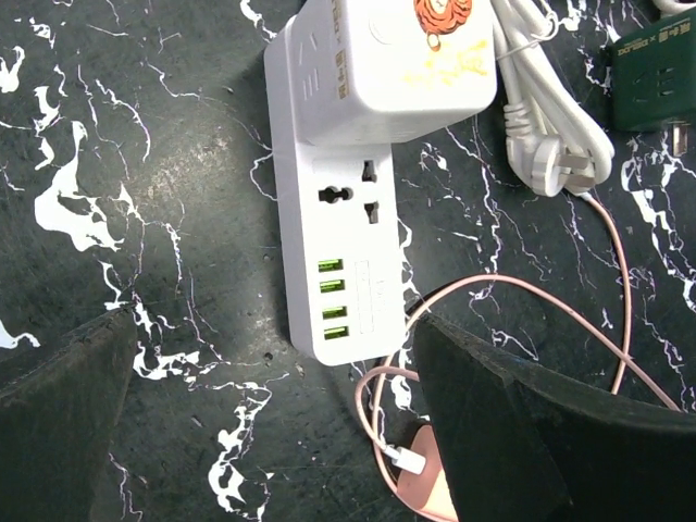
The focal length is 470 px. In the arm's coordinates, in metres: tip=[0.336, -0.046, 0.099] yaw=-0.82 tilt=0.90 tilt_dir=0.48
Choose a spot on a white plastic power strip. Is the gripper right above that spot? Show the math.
White plastic power strip: at (374, 82)
Spot straight below the gripper: (219, 298)
Error right in the picture ≈ 0.031 m
Error up in the picture ≈ 0.076 m
Picture right, in the arm's axes = (cos(yaw), sin(yaw)) = (cos(-0.82), sin(-0.82)) = (0.682, -0.731)
Picture up, in the arm's axes = (-sin(yaw), cos(yaw)) = (0.731, 0.682)
Move = error right · picture right + error up · picture up = 0.031 · (0.682, -0.731) + 0.076 · (0.731, 0.682) = (0.077, 0.029) m
Goal = tip + move = (0.336, -0.046) + (0.077, 0.029) = (0.413, -0.017) m
Length of the move = √(0.077² + 0.029²) = 0.082 m
Lined up (within 0.02 m)? 0.082 ≥ 0.02, so no
